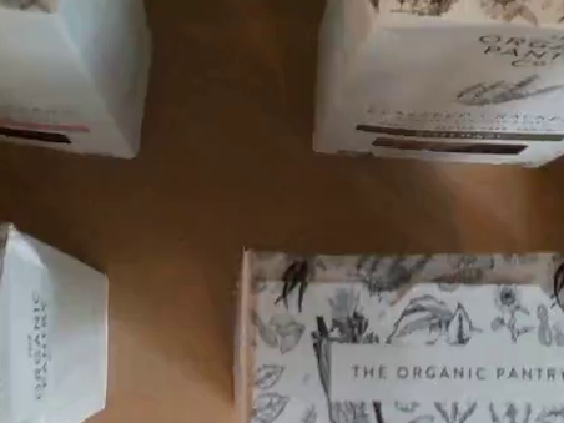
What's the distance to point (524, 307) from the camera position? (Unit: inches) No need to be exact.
8 inches
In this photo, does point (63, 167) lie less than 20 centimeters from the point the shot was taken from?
no
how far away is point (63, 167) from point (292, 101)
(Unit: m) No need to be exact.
0.12 meters
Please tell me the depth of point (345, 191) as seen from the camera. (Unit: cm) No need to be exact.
39 centimeters
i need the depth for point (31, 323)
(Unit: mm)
205 millimeters
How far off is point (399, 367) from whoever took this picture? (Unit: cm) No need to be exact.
19 centimeters
